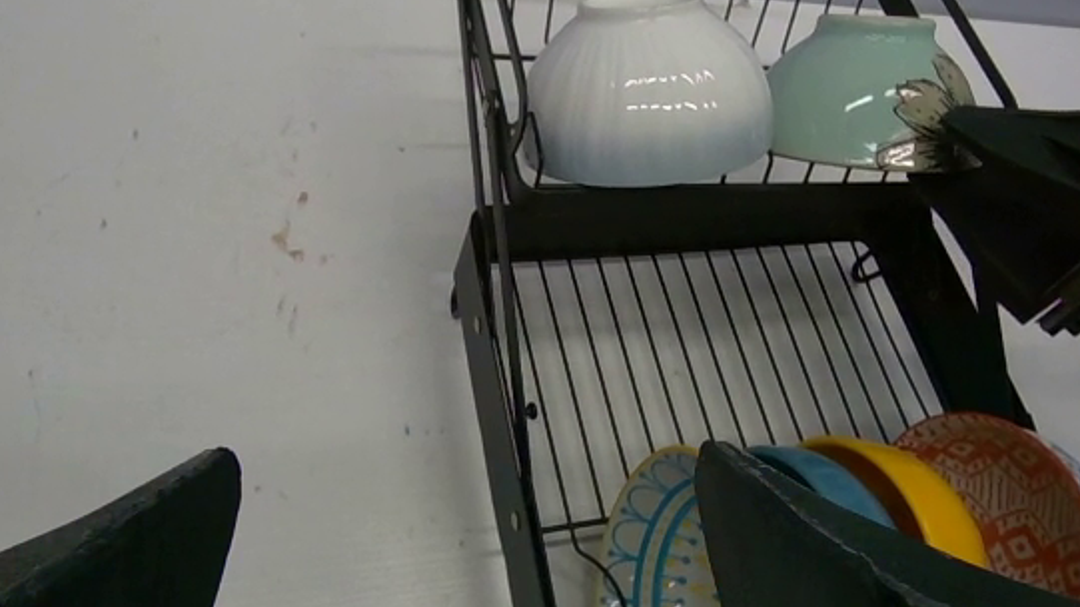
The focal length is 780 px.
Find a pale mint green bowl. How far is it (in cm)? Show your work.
Position in the image: (839, 80)
Edge pixels: (866, 166), (872, 16)
Apparent span = sqrt((872 - 866)**2 + (166 - 16)**2) = 150 px
Real span ~ 7.2 cm
Distance = focal length * real span / apparent span = 780 * 7.2 / 150 = 37.4 cm
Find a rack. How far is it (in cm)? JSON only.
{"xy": [785, 300], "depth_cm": 48.8}
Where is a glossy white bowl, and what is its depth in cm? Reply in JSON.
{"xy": [647, 88], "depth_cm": 32.4}
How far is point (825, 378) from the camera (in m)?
0.468
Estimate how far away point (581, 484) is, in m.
0.402
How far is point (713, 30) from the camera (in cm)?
34.2
